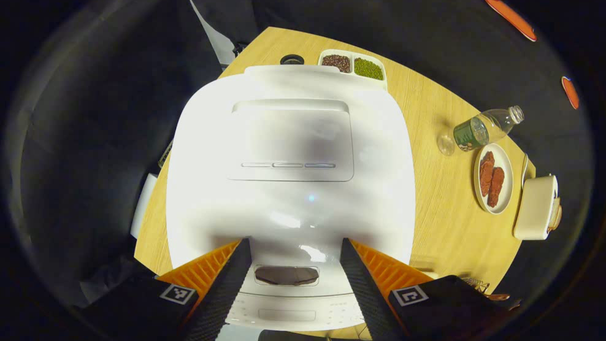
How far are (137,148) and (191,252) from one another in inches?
32.23

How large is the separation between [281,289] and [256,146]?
0.515 ft

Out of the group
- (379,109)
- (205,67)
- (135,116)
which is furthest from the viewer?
(205,67)

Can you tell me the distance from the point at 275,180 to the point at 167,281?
12.7 centimetres

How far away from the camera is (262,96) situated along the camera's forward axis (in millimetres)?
190

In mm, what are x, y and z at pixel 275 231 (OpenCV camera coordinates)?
(-23, 60, 162)

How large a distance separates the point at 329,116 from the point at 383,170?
0.081m

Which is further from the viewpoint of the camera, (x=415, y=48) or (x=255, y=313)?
(x=415, y=48)

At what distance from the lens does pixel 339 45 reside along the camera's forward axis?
0.412 meters

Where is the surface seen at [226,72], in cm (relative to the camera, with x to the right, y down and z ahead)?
(-18.3, -26.8, 39.3)

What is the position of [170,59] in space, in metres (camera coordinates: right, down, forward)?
(-0.548, -0.528, 0.552)

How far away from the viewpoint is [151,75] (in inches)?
19.70

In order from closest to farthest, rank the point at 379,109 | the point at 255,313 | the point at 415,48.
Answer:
1. the point at 255,313
2. the point at 379,109
3. the point at 415,48

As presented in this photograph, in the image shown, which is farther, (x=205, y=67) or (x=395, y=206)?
(x=205, y=67)

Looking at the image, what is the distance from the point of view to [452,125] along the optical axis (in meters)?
0.368

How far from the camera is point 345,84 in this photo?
19.8 centimetres

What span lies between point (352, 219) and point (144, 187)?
103.9cm

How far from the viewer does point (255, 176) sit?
17.1 centimetres

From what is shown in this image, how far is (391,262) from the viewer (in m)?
0.112

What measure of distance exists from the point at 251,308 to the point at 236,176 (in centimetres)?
15.2

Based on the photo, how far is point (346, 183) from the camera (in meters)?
0.172

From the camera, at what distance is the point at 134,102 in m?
0.491

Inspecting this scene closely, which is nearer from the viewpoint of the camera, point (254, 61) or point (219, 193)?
point (219, 193)
